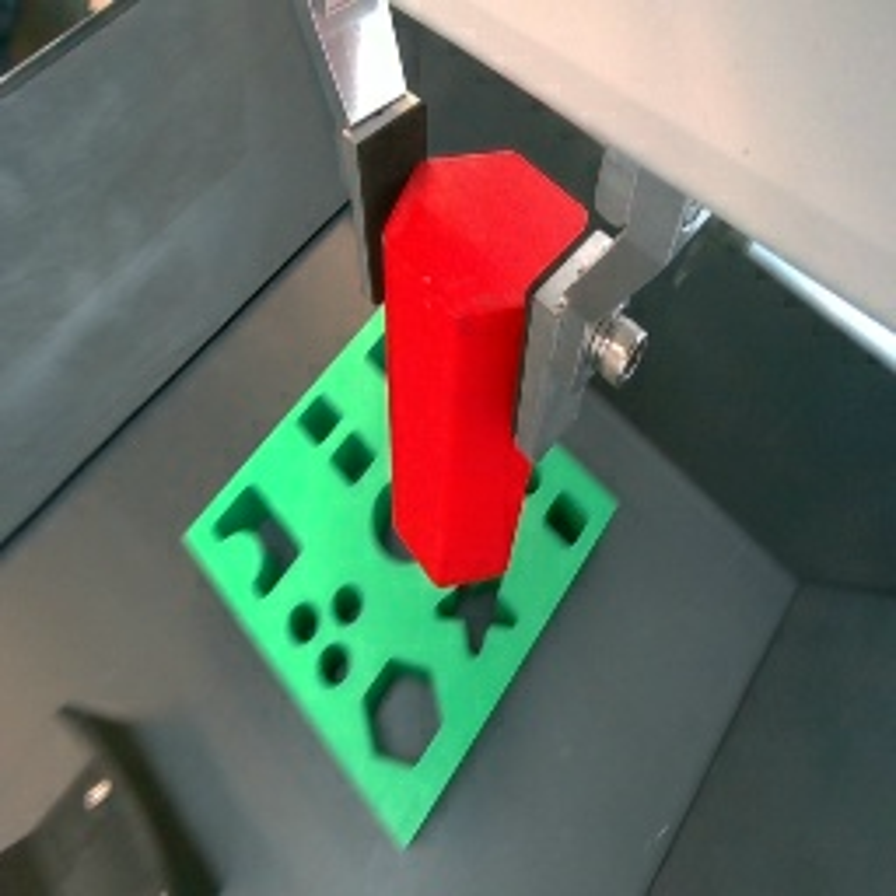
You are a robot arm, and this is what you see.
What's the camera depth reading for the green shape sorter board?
approximately 40.1 cm
